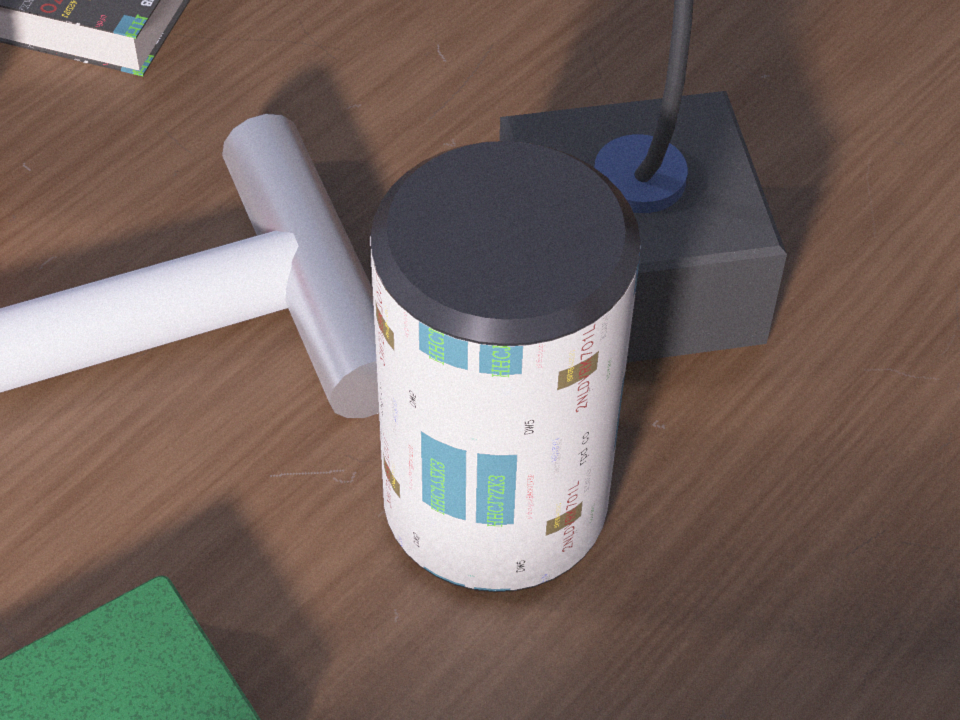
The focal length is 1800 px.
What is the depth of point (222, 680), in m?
0.469
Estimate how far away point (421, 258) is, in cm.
42.9
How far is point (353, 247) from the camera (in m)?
0.593
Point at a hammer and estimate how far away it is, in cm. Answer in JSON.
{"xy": [224, 284], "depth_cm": 55.3}
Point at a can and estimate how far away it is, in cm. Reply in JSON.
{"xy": [501, 358], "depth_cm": 42.3}
